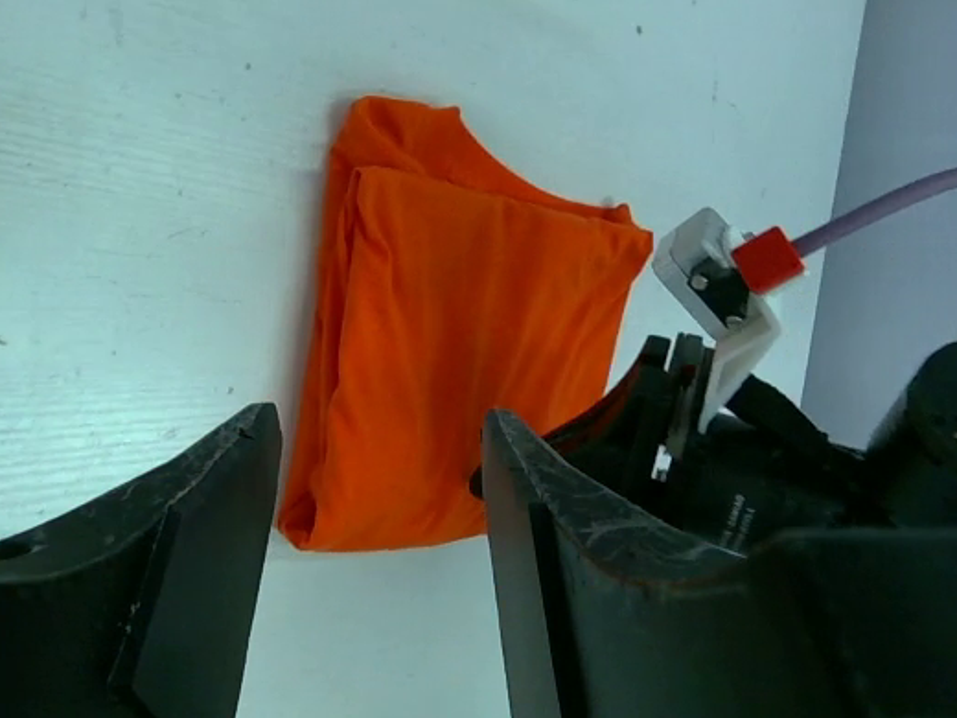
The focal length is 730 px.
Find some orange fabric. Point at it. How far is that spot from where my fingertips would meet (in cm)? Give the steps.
Where the fingertips would meet: at (377, 423), depth ≈ 14.9 cm
Orange fabric: at (473, 288), depth ≈ 37.3 cm
Ahead = object depth - fingertip depth = 37.3 - 14.9 = 22.4 cm
Right of the fingertips ≈ 4.1 cm
Down from the fingertips ≈ -4.4 cm
Total distance = sqrt(ahead^2 + right^2 + down^2) = sqrt(22.4^2 + 4.1^2 + (-4.4)^2) = 23.2 cm
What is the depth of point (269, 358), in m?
0.33
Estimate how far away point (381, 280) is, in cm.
33.2
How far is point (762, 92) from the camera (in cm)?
60.0
